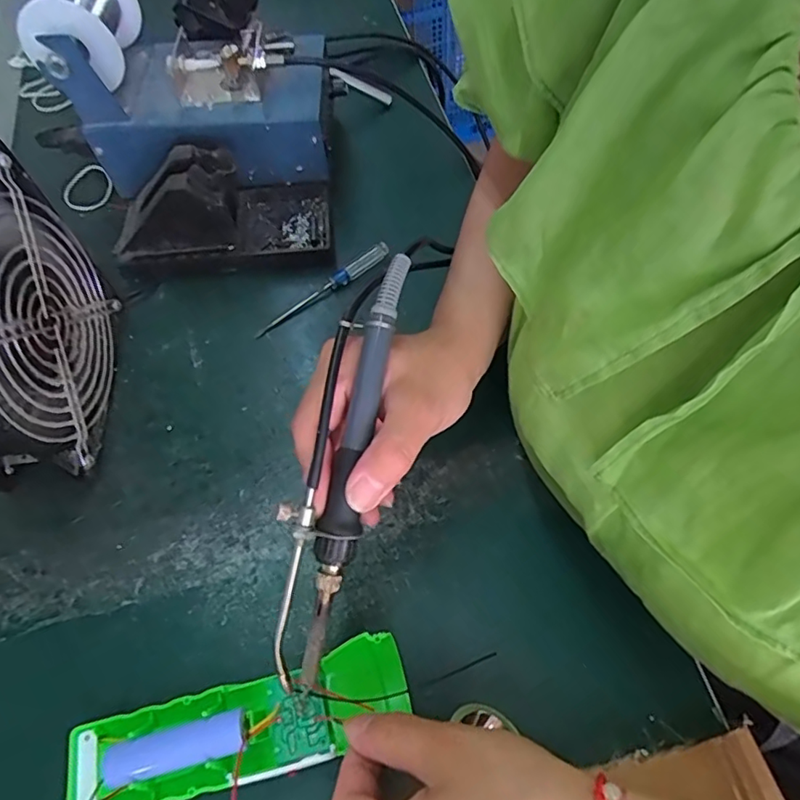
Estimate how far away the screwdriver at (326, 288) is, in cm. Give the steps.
Edges: (256, 338), (388, 247)
Real size across the line of sight: about 11.9 cm
Size in the image = sqrt((388 - 256)^2 + (338 - 247)^2) = 160 px
Focal length: about 550 px
Depth = focal length * real size / size in the image = 550 * 11.9 / 160 = 40.9 cm
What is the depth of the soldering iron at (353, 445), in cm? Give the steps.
Edges: (392, 258), (303, 692)
Real size across the line of sight: about 20.9 cm
Size in the image = sqrt((392 - 303)^2 + (692 - 258)^2) = 443 px
Depth = focal length * real size / size in the image = 550 * 20.9 / 443 = 25.9 cm
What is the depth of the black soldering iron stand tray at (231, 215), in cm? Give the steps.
Edges: (114, 245), (332, 230)
Real size across the line of sight: about 16.6 cm
Size in the image = sqrt((332 - 114)^2 + (245 - 230)^2) = 219 px
Depth = focal length * real size / size in the image = 550 * 16.6 / 219 = 41.7 cm
